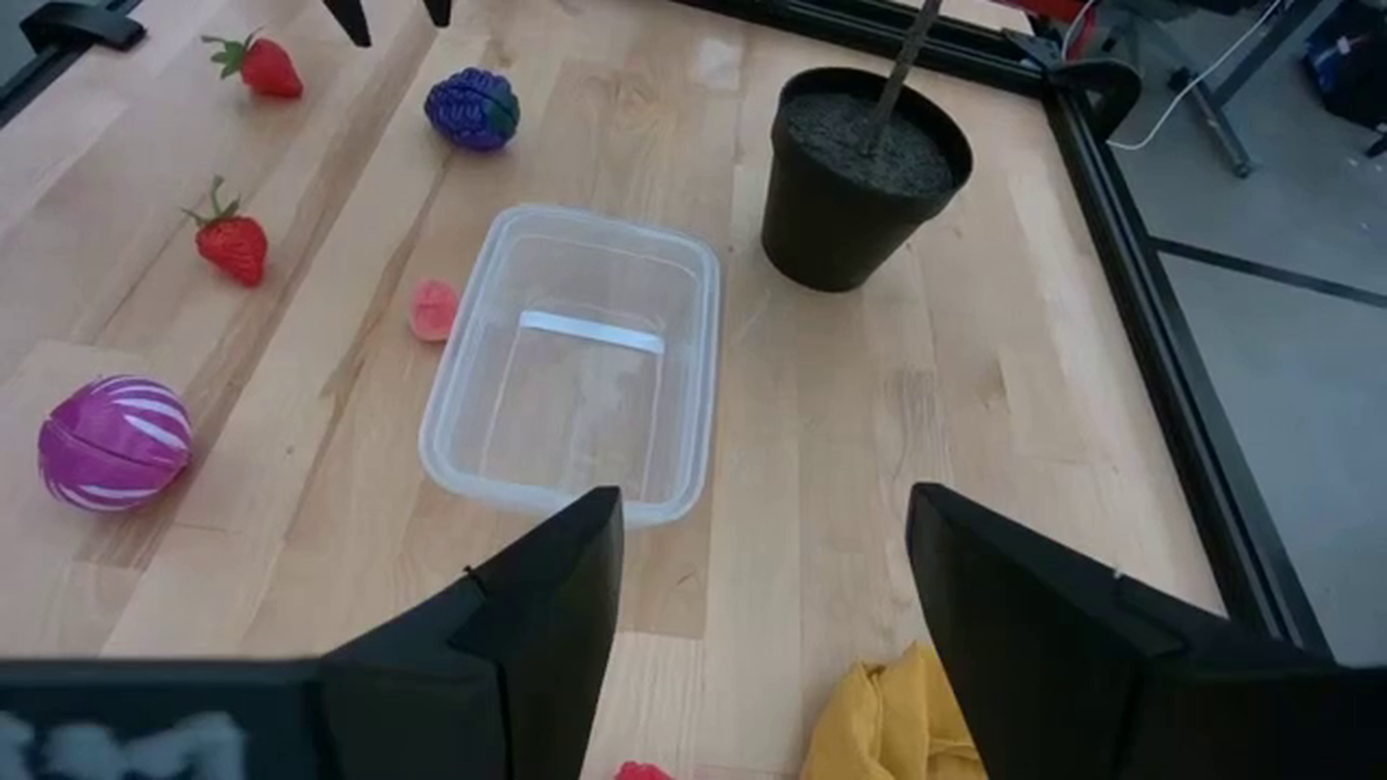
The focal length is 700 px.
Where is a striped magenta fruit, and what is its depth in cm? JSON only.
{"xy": [113, 443], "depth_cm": 26.7}
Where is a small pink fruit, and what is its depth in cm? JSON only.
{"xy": [432, 313], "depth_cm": 36.7}
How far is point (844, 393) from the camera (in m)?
0.418
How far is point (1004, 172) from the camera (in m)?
0.590
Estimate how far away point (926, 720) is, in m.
0.291
